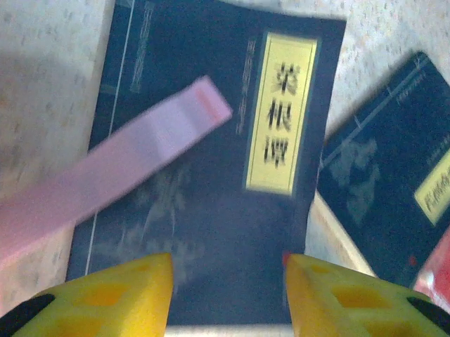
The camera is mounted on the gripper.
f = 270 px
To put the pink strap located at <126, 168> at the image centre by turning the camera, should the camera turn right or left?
left
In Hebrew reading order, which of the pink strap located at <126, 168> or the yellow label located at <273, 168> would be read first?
the yellow label
